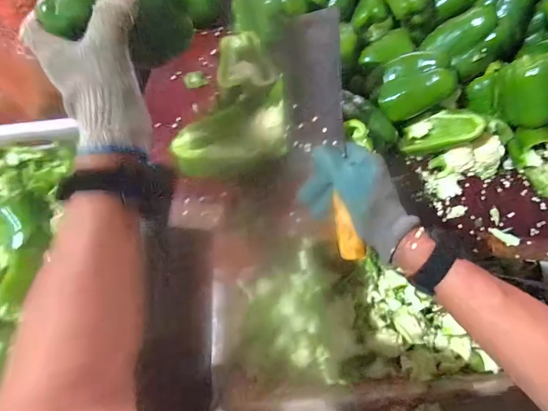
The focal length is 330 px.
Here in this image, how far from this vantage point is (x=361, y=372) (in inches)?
20.21

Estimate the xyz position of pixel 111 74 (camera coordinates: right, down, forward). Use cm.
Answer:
(-13.1, -10.8, 28.3)

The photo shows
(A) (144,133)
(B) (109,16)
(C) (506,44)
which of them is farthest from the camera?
(C) (506,44)

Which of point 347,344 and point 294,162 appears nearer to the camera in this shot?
point 294,162

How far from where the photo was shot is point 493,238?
1.325ft

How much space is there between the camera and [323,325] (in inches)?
21.33

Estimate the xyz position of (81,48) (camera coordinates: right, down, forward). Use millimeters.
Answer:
(-153, -128, 280)

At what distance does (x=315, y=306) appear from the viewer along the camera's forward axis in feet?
1.803

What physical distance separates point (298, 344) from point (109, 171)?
1.264 feet

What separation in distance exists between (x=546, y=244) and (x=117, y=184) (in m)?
0.493

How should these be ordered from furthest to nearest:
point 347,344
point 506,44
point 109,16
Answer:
point 347,344 → point 506,44 → point 109,16

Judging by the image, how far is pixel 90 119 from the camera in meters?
0.285

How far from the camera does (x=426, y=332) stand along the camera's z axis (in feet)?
1.667

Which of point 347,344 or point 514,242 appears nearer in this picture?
point 514,242

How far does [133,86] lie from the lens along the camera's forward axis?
11.96 inches

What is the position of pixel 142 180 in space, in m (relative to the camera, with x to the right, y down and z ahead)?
(-0.117, -0.025, 0.320)

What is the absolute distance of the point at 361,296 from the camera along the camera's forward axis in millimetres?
538

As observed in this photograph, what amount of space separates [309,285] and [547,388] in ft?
1.128

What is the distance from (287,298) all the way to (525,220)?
364 mm

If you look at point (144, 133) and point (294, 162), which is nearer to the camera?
point (144, 133)

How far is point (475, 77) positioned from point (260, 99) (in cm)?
28.3

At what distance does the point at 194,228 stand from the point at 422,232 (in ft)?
0.979

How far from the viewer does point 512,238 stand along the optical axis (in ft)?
1.309
